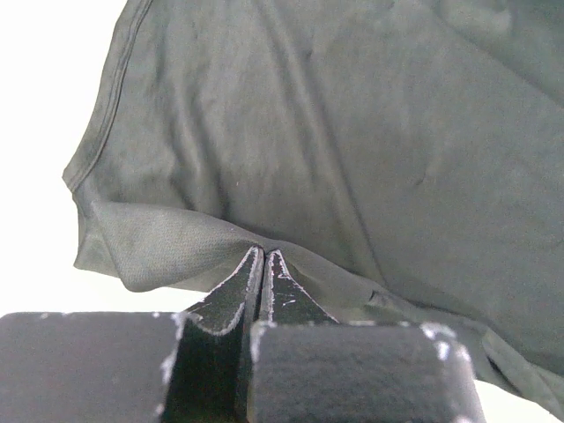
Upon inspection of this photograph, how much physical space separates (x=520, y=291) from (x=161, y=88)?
34.2 centimetres

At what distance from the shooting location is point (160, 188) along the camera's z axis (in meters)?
0.25

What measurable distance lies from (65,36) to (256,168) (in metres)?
0.16

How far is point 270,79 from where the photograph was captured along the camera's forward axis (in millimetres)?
251

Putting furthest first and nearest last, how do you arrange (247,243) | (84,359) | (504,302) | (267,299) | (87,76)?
(504,302) → (87,76) → (247,243) → (267,299) → (84,359)

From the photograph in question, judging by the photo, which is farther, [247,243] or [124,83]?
[124,83]

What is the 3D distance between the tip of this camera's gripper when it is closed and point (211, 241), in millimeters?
30

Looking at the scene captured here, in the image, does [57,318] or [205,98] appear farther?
[205,98]

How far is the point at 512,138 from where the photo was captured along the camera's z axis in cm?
28.1

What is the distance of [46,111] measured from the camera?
236 mm

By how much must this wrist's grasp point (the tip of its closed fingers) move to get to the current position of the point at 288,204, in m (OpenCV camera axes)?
(0.012, -0.025, 0.117)

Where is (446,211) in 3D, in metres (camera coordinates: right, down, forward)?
(0.137, -0.001, 0.283)

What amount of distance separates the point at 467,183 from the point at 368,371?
29.3cm

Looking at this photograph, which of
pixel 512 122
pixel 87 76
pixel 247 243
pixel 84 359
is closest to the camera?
pixel 84 359

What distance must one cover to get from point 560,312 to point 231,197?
31.4 centimetres

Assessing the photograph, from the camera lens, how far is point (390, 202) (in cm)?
27.6

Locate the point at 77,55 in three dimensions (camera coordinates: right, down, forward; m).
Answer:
(-0.139, -0.108, 0.233)

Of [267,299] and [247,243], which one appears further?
[247,243]

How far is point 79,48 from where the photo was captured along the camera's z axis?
233mm

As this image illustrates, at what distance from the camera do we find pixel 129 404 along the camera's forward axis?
29 millimetres

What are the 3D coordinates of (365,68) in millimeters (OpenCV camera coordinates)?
(64, -110, 258)

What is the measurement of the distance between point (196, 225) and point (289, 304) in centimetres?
9.4

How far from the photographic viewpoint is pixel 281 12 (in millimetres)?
245

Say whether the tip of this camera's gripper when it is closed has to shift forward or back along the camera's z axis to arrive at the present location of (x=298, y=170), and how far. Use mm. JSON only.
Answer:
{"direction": "forward", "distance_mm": 114}

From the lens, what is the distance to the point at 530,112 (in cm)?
28.0

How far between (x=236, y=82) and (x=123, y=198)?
0.12m

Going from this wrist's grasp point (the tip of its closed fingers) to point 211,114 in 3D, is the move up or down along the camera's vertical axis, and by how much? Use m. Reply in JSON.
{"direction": "up", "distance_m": 0.090}
